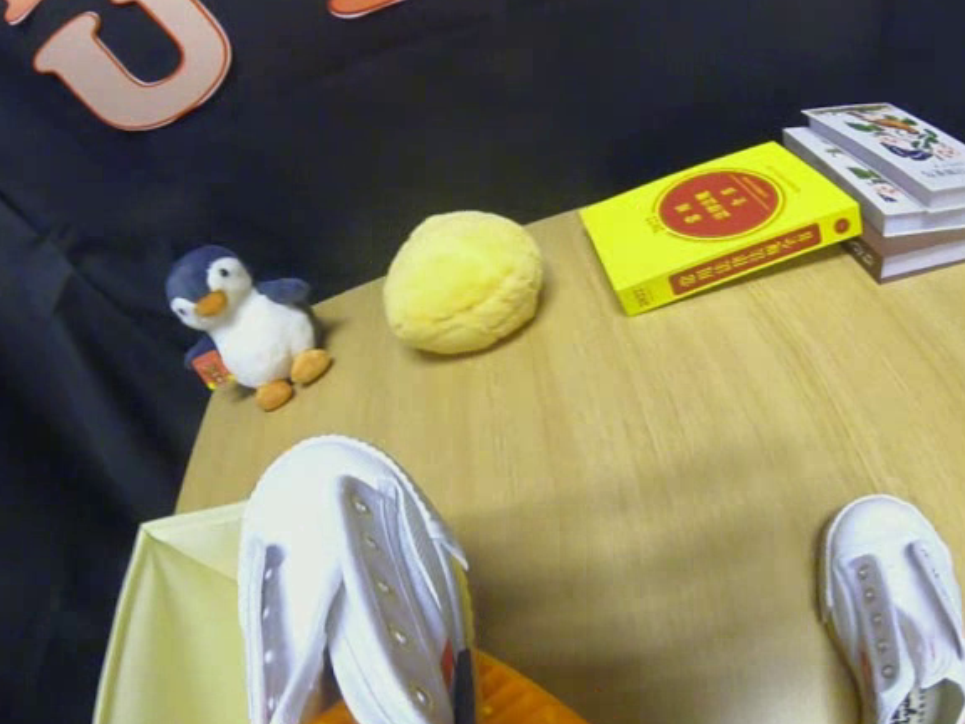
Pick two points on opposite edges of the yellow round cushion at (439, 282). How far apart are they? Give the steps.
True size ≈ 15.1 cm
Opposite edges: (384, 282), (541, 282)
Size in the image = 541 − 384 = 157 px
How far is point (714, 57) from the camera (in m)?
0.459
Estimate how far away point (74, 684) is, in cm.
66.6
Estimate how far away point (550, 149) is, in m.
0.621
